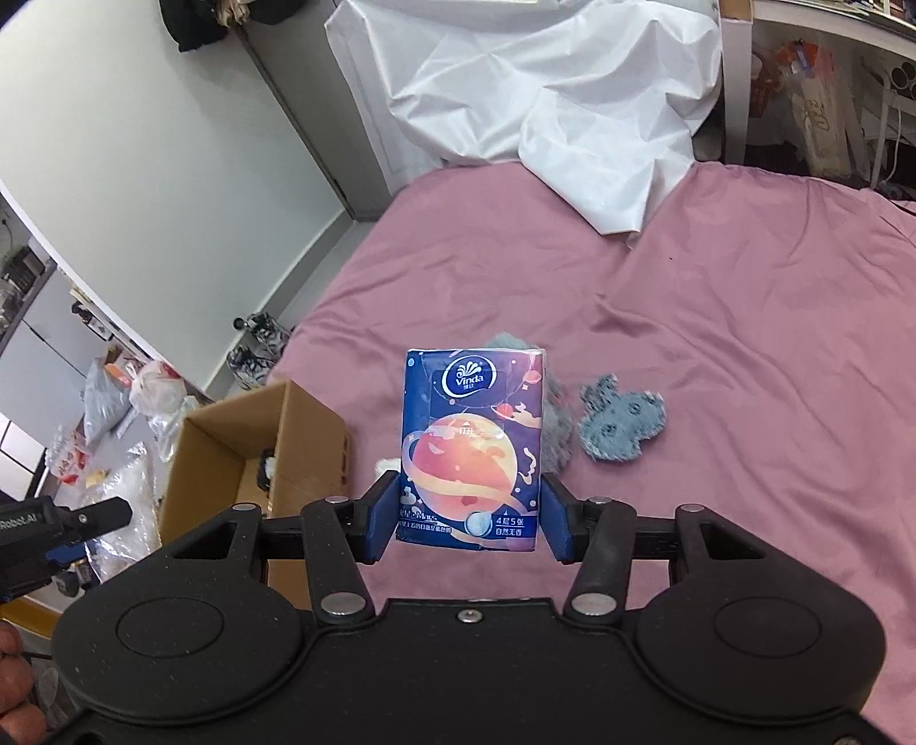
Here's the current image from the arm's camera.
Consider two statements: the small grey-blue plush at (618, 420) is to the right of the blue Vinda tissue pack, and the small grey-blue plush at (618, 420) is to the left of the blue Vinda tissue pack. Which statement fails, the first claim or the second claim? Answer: the second claim
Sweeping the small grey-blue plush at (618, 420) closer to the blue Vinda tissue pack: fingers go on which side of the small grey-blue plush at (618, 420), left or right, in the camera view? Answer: right
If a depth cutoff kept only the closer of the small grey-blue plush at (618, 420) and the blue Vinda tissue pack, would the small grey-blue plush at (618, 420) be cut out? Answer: yes
